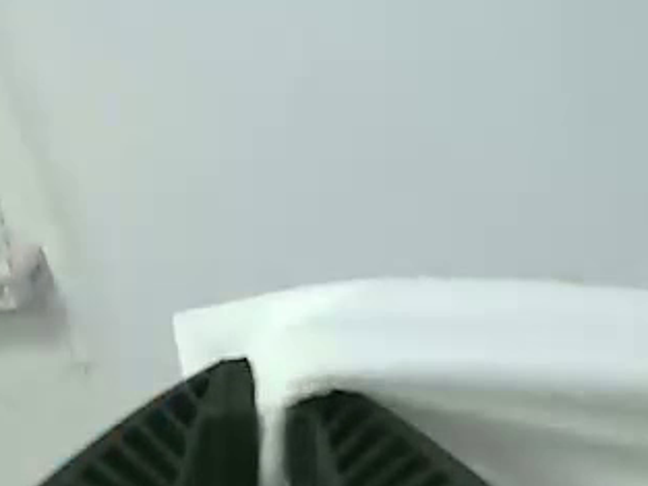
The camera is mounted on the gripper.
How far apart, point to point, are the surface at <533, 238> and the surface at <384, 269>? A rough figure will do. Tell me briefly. Somewhere around 9 cm.
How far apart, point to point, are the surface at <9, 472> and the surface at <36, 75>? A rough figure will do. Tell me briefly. Somewhere around 31 cm.
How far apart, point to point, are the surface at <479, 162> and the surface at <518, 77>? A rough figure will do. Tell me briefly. Somewhere around 5 cm.
